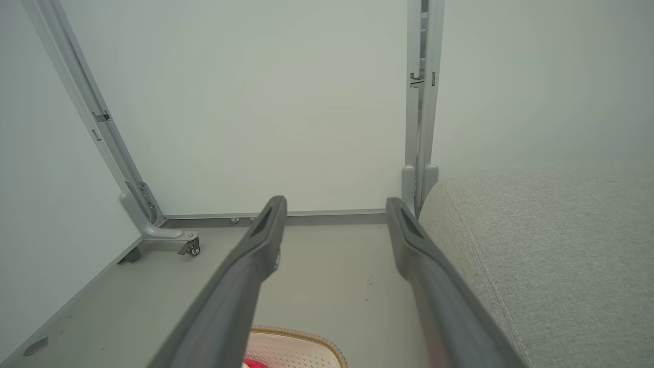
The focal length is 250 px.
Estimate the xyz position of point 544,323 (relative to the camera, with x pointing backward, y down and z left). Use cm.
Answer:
(-22.4, 13.2, -20.3)

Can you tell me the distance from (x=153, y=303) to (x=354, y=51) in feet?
3.012

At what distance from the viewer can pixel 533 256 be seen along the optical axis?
0.282 m

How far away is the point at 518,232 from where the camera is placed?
1.046 feet

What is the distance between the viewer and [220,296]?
2.61 inches

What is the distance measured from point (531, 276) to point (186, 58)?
0.893 meters

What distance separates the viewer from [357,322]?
0.600 meters

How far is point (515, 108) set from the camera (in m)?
0.666

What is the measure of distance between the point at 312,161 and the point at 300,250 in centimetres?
30.1

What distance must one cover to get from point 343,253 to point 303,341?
1.267 feet

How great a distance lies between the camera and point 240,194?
3.004ft

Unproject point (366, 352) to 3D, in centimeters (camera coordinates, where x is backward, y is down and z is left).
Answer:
(-53.9, 36.9, -8.6)

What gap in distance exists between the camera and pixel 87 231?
714mm

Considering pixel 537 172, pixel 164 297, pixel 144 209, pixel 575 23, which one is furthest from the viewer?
pixel 144 209

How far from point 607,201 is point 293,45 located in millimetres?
698

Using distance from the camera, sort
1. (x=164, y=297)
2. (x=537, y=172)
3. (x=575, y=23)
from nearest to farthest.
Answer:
1. (x=537, y=172)
2. (x=575, y=23)
3. (x=164, y=297)

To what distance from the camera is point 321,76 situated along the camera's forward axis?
0.693 m

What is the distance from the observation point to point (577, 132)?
0.671 meters

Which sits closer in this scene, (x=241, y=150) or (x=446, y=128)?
(x=446, y=128)

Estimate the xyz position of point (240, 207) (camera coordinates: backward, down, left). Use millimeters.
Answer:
(-943, 96, 321)

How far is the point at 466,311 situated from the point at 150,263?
1.093m

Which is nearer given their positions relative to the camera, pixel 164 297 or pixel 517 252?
pixel 517 252

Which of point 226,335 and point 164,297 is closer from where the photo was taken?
point 226,335
